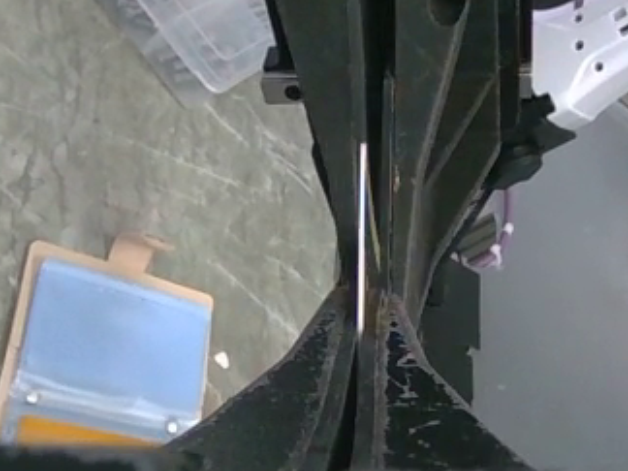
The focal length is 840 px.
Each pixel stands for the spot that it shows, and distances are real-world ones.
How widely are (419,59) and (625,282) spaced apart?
676 millimetres

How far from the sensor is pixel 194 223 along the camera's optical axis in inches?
19.95

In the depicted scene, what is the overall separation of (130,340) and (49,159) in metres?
0.107

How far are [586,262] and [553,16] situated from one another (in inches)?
12.79

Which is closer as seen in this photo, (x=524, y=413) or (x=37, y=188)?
(x=37, y=188)

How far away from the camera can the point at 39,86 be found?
478 mm

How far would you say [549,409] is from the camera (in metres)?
0.640

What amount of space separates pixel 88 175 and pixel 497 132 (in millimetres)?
303

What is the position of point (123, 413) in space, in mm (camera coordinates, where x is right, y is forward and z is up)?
(-92, 425, -87)

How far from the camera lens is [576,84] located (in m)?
0.490

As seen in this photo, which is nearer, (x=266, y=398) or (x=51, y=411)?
(x=266, y=398)

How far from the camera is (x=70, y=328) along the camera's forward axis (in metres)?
0.428

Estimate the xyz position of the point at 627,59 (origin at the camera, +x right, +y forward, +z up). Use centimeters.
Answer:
(18.4, 47.1, 10.3)

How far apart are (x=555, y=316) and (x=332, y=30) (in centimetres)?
56.0

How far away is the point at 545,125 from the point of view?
0.503 meters

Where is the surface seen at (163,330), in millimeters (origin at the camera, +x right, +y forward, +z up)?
(-78, 458, -50)

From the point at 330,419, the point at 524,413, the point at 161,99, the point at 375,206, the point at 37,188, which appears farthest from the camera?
the point at 524,413

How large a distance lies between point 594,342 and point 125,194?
1.438 ft

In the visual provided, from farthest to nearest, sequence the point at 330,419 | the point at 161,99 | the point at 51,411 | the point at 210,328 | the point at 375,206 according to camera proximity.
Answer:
the point at 161,99, the point at 210,328, the point at 51,411, the point at 375,206, the point at 330,419

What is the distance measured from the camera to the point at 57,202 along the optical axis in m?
0.457

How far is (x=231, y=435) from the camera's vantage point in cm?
8.5

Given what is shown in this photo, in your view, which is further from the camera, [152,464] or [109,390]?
[109,390]

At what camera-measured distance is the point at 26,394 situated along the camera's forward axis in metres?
0.401
